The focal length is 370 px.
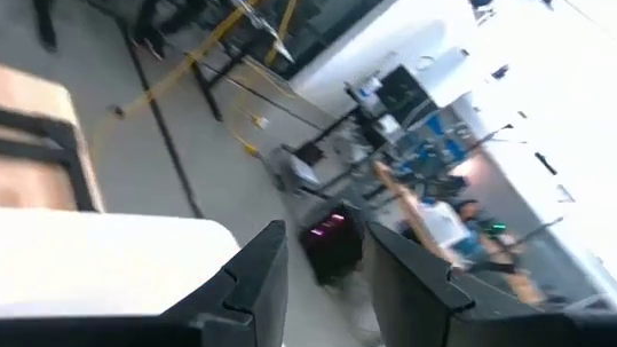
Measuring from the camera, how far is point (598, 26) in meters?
2.21

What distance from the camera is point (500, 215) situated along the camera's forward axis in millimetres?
4180

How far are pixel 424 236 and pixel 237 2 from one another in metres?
2.09

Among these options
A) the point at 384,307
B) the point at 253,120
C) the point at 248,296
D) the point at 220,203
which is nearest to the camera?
the point at 248,296

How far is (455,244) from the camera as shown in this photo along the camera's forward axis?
2.93m

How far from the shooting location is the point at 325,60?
16.769 feet

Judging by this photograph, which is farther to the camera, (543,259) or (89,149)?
(543,259)

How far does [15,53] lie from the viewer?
5.595ft

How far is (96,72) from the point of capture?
212.9 centimetres

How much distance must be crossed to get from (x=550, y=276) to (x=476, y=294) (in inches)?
189.83

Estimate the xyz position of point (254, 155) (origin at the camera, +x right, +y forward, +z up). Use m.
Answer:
(-0.476, 3.266, 0.162)

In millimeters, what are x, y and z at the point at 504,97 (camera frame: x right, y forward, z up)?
(2431, 4663, 940)

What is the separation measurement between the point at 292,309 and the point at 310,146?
5.680 ft

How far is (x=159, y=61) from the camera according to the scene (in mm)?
2861

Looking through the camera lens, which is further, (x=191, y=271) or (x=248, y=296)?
(x=191, y=271)

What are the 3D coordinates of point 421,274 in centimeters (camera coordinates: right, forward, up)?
(2.2, 7.3, -2.0)

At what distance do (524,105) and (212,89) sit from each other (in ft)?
11.69

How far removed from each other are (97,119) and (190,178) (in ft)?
2.03

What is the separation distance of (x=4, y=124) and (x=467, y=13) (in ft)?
18.74

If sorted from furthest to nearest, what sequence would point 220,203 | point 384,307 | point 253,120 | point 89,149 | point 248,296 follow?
point 253,120 > point 220,203 > point 89,149 > point 384,307 > point 248,296

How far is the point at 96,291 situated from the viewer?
37.0 cm

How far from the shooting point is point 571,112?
4038mm
